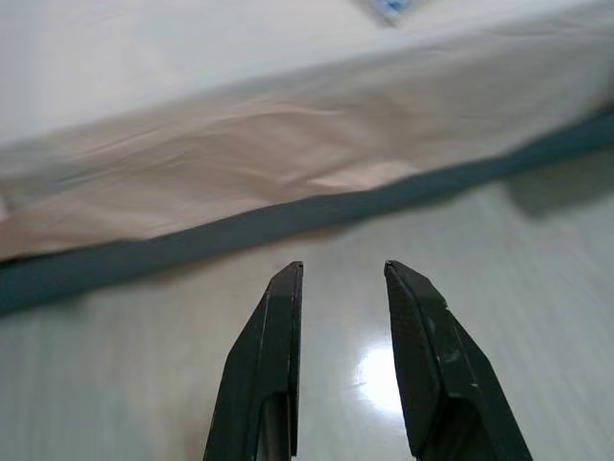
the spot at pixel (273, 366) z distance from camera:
71 mm
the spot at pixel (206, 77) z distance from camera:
409 mm
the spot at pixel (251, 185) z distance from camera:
517 mm
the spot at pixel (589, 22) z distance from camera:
452 mm
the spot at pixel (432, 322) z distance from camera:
79 mm
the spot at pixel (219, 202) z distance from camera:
524 mm
